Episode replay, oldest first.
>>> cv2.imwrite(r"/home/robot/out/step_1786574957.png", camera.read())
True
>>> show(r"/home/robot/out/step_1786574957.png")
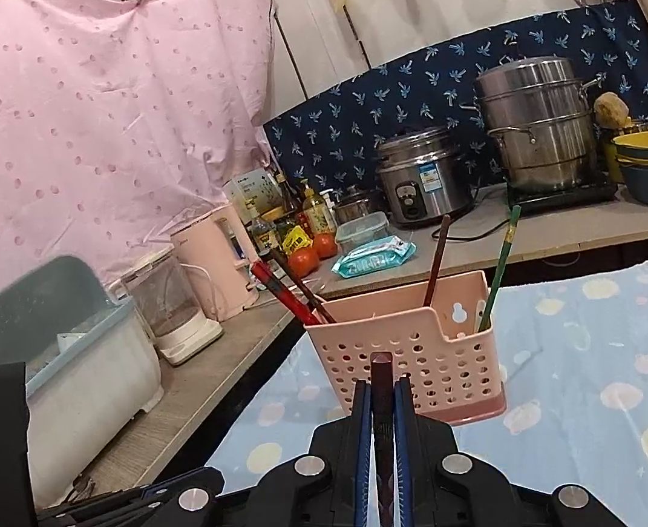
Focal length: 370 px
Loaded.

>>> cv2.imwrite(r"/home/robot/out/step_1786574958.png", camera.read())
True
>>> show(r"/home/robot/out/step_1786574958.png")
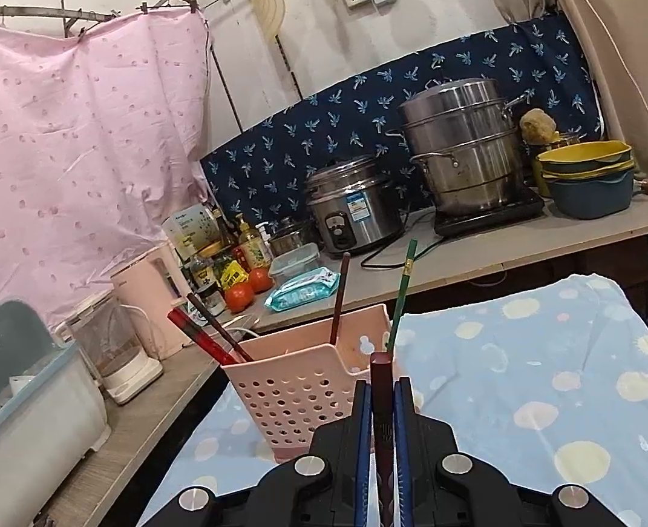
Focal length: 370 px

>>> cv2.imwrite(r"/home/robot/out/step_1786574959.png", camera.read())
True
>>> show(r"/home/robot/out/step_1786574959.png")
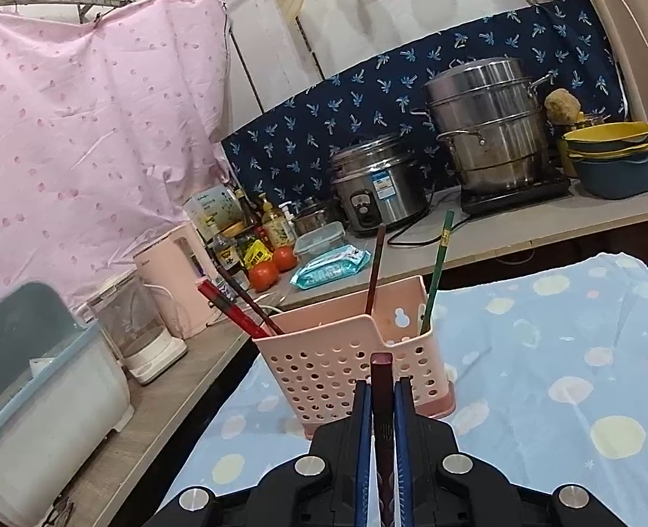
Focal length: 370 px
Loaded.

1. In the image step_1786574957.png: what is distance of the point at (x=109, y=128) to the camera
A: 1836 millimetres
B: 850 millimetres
B
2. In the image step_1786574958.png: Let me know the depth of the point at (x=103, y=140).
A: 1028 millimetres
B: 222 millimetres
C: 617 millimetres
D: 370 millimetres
A
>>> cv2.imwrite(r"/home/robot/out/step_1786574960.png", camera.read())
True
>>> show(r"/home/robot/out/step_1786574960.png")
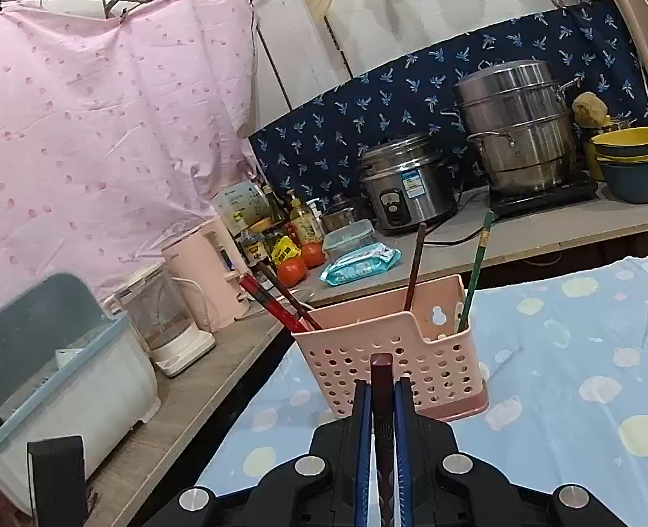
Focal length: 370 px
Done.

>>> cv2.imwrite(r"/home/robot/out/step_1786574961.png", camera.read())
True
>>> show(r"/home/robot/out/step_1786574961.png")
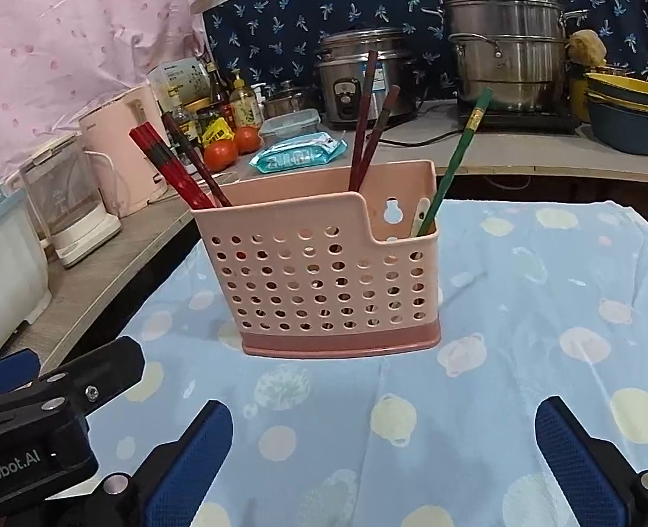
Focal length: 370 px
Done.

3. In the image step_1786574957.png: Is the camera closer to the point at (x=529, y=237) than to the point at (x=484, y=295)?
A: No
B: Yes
A
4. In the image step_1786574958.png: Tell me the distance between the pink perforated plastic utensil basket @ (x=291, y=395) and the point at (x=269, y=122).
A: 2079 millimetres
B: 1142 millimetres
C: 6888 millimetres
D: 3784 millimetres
B
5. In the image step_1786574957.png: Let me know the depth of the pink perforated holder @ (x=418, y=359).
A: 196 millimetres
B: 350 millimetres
B
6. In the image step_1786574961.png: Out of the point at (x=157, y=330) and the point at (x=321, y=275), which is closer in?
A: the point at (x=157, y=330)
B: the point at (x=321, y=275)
B
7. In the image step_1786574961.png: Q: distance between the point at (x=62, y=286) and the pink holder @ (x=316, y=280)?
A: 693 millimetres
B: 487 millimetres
B
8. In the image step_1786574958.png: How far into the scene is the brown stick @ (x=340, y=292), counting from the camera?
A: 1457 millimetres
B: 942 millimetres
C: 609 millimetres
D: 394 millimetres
D
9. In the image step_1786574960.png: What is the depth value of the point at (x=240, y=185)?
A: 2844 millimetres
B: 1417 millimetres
B
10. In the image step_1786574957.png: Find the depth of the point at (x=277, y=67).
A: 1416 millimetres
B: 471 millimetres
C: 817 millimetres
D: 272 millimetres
A
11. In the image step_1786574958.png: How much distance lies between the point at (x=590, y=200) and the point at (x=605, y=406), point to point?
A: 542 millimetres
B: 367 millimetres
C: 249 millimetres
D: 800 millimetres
A
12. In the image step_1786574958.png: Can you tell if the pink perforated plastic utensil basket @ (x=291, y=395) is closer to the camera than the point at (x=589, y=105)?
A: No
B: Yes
B
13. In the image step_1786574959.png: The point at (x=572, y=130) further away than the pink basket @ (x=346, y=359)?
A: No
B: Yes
B
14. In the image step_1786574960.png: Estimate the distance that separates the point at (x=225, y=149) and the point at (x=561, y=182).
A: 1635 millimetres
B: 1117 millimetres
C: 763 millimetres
B
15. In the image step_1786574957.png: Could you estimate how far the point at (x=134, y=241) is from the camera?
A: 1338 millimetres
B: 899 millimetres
B
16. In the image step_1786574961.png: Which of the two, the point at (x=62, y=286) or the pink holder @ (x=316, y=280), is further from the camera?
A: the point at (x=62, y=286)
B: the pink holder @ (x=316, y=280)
A
